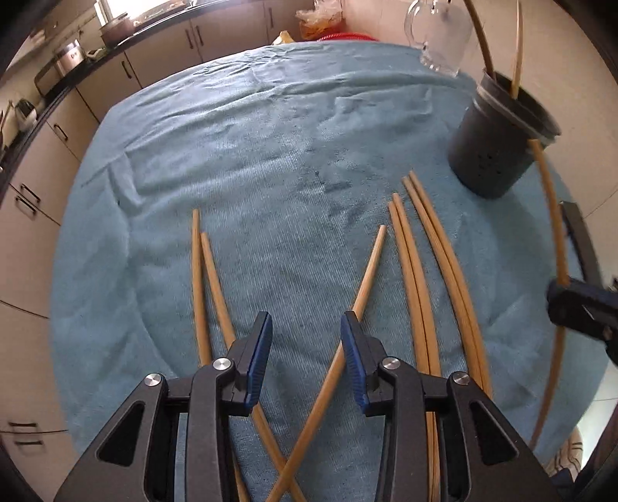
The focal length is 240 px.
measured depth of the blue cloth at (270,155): 186mm
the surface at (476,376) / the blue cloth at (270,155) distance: 230mm
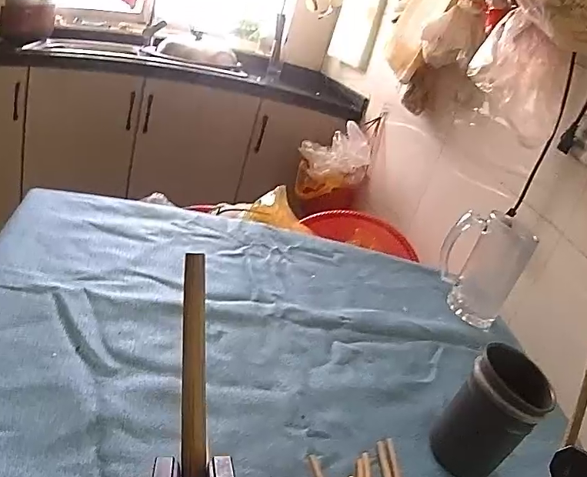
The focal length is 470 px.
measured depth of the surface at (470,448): 357mm
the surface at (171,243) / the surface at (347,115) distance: 1158mm
